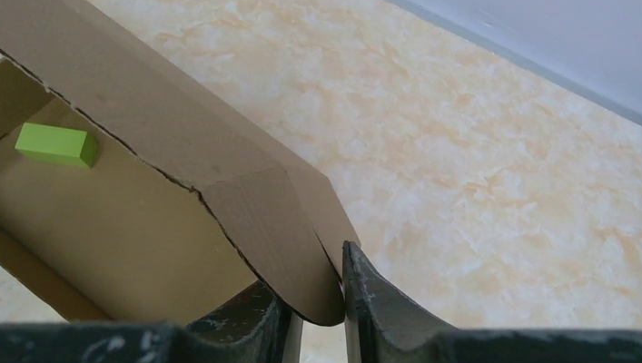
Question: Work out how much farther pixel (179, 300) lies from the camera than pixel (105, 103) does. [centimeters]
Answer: 22.8 centimeters

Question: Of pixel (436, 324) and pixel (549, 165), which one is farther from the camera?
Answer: Pixel (549, 165)

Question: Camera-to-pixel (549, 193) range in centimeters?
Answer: 40.5 centimeters

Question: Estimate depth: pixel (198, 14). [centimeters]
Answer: 42.5 centimeters

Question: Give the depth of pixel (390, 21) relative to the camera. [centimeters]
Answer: 45.7 centimeters

